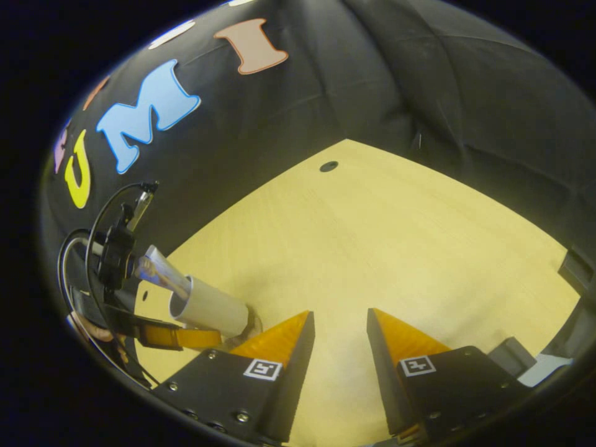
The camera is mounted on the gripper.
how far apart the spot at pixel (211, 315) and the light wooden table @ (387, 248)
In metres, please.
roughly 0.260 m
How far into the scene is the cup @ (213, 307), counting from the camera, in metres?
I'd say 0.223 m.
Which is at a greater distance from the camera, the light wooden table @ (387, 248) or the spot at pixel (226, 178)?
The spot at pixel (226, 178), I'd say.
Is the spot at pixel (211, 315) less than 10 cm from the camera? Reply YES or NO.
NO
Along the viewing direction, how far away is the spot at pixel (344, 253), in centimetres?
Roughly 29.9 cm from the viewpoint.
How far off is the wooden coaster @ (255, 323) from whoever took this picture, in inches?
Estimated at 11.0 in.
